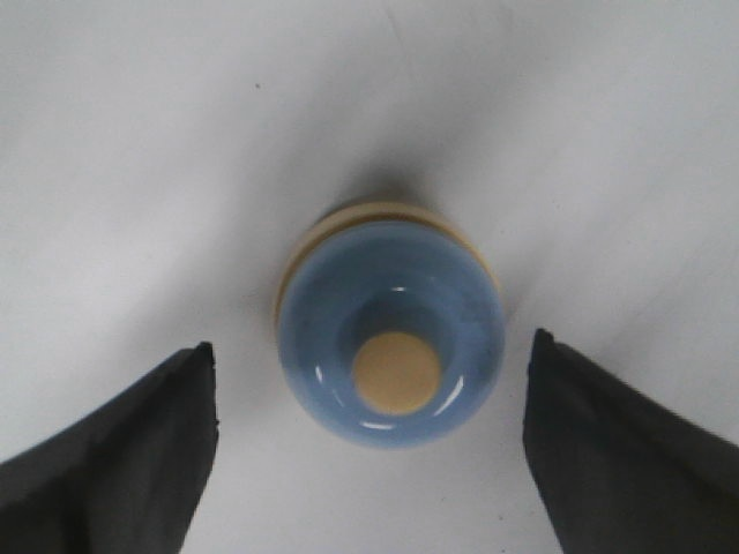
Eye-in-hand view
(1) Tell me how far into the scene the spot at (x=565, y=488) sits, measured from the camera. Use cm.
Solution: Along the camera's viewing axis, the spot at (x=565, y=488) is 9.9 centimetres out.
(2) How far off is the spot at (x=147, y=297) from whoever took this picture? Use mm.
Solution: Seen from the camera, the spot at (x=147, y=297) lies at a depth of 167 millimetres.
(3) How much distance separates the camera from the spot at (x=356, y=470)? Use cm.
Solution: The range from the camera to the spot at (x=356, y=470) is 17.3 centimetres.
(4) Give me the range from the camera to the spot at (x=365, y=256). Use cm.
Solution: Measured from the camera, the spot at (x=365, y=256) is 14.2 centimetres away.
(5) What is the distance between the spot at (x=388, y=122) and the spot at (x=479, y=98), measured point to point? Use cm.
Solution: A straight line from the spot at (x=388, y=122) to the spot at (x=479, y=98) would be 2.9 centimetres long.
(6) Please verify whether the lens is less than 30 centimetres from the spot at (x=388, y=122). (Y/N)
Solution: Y
